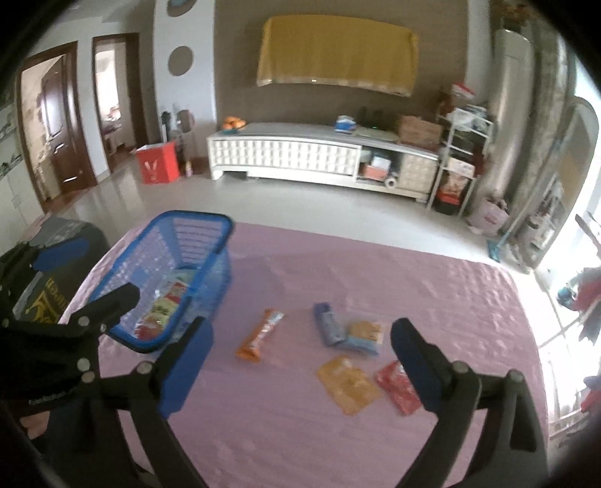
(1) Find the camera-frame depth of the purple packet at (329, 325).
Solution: 36.4 centimeters.
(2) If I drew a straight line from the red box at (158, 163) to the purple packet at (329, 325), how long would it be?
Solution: 201.8 centimeters.
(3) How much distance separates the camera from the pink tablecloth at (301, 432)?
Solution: 24.8 centimeters.
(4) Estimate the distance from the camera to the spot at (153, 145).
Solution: 161.0 centimeters.
